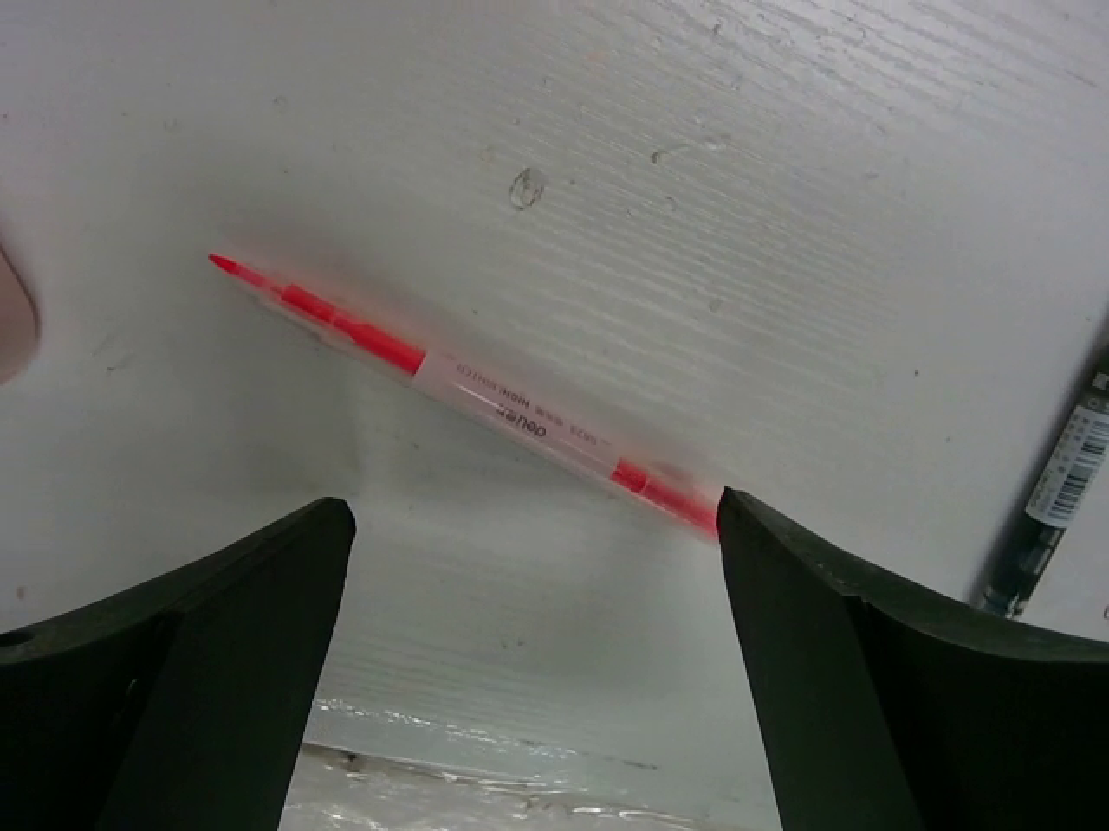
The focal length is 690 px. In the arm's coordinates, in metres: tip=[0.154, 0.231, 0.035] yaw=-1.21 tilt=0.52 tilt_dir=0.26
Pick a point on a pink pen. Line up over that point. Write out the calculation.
Pink pen: at (444, 376)
Where the gripper would land: (532, 481)
Gap right in the picture ≈ -0.018 m
Gap up in the picture ≈ 0.028 m
Picture right, in the arm's axes = (cos(yaw), sin(yaw)) = (cos(-1.21), sin(-1.21)) = (0.353, -0.936)
Picture up, in the arm's axes = (-sin(yaw), cos(yaw)) = (0.936, 0.353)
Move = gap right × picture right + gap up × picture up = -0.018 × (0.353, -0.936) + 0.028 × (0.936, 0.353) = (0.020, 0.027) m
Target = tip + move = (0.154, 0.231) + (0.020, 0.027) = (0.174, 0.258) m
Distance to move = √(0.020² + 0.027²) = 0.034 m
Already lined up (within 0.02 m)? 0.034 ≥ 0.02, so no
